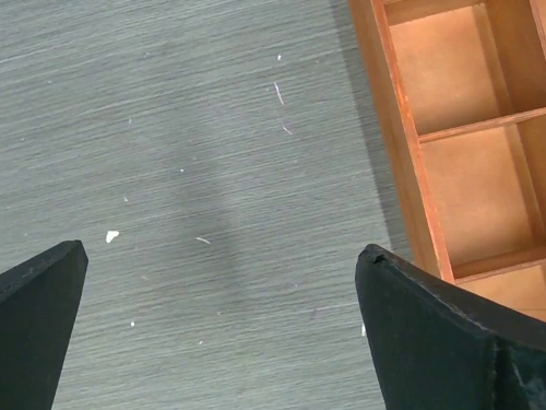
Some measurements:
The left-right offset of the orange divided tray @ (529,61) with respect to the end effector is 7.4 inches right.
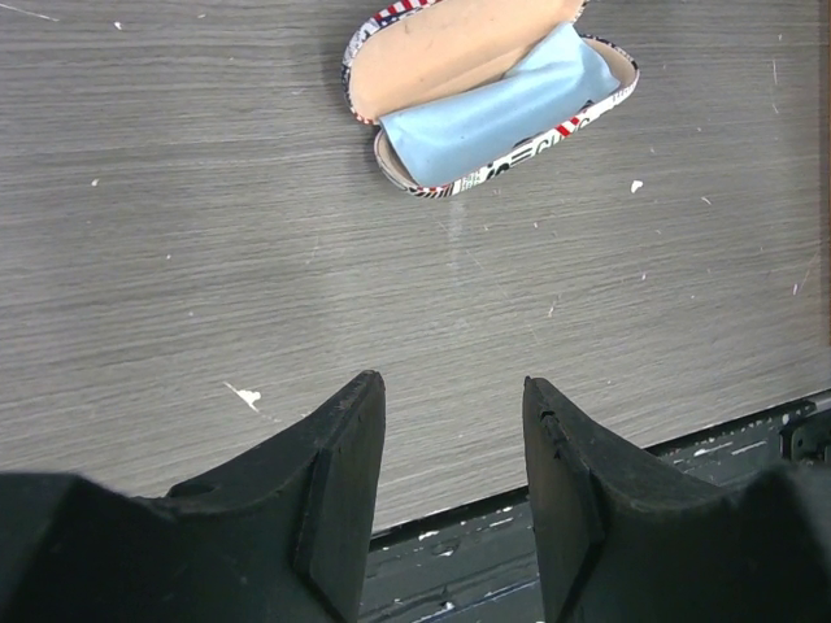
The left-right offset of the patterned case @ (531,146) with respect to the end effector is 1.5 inches right.
